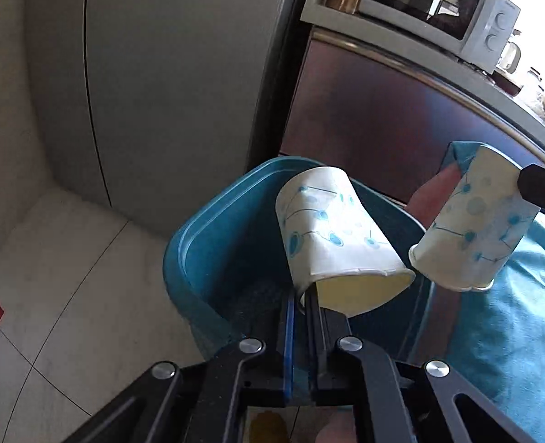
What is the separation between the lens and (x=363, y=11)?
0.482 m

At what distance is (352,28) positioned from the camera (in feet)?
1.266

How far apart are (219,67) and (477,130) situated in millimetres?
497

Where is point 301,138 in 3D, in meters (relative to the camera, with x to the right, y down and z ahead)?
(0.059, -0.177, 0.575)

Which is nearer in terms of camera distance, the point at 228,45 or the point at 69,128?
the point at 228,45

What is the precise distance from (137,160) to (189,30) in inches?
13.88

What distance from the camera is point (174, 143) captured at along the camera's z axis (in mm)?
561

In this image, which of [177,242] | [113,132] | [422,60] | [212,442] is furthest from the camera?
[113,132]

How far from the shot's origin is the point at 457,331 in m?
0.141

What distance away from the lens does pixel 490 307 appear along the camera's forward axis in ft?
0.428

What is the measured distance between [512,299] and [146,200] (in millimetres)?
787

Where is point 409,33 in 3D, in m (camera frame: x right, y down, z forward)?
(0.304, -0.431, 0.479)

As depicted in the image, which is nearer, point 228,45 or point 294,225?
point 294,225

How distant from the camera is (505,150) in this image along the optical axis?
0.415 meters

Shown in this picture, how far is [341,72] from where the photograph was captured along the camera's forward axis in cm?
45.1

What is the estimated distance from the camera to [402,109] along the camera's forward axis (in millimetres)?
456

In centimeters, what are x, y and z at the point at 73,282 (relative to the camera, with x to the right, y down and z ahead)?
(-62.2, 18.7, 69.6)

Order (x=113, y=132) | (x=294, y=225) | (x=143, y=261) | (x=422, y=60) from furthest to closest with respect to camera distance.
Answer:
1. (x=143, y=261)
2. (x=113, y=132)
3. (x=422, y=60)
4. (x=294, y=225)

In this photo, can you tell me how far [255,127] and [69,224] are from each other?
30.80 inches

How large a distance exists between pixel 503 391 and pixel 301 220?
14.9 cm

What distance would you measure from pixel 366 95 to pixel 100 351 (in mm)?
878

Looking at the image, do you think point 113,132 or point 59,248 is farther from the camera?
point 59,248

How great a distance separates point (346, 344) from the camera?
0.070 m
